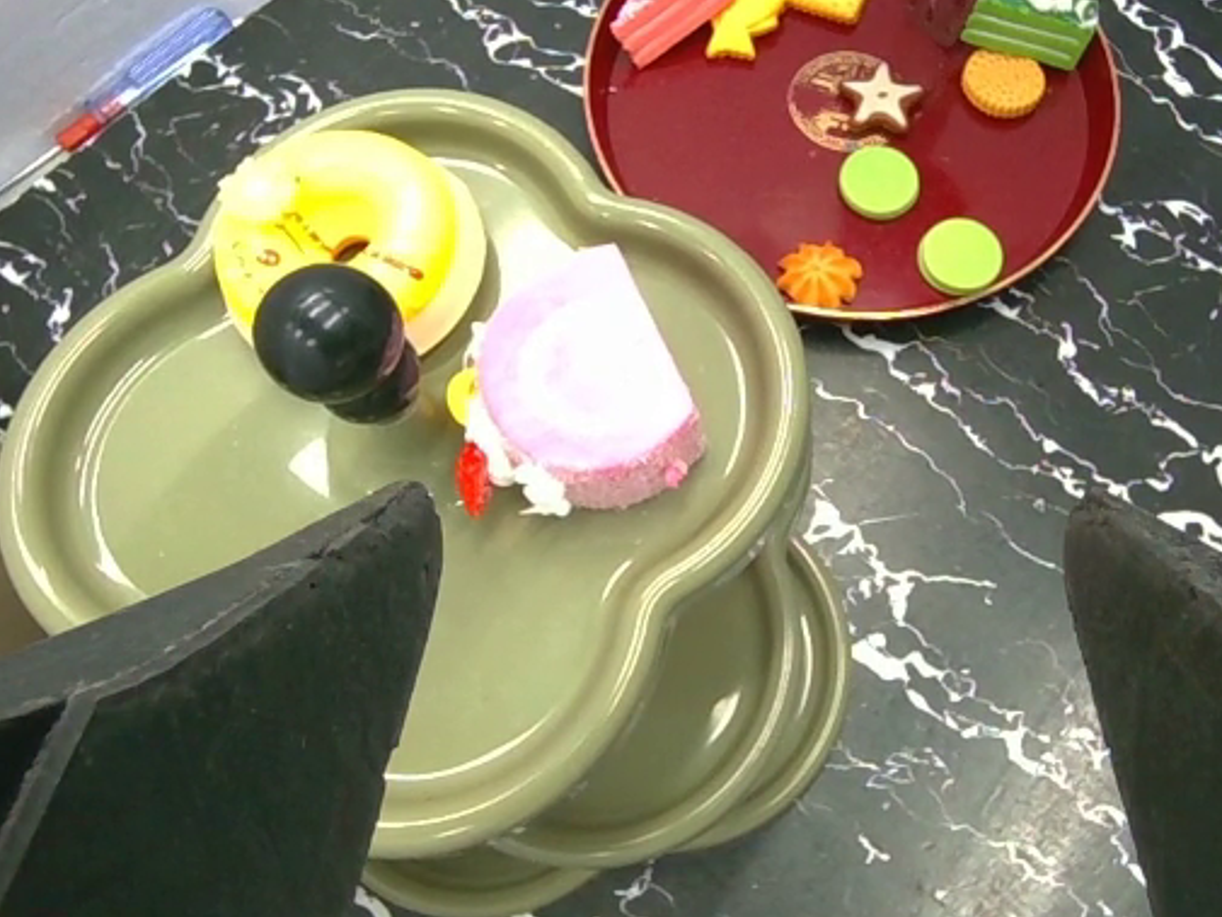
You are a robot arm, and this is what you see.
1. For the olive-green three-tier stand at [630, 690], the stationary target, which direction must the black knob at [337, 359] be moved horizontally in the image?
right
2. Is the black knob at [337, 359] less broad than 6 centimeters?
yes
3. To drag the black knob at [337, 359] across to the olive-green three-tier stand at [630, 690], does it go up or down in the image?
down
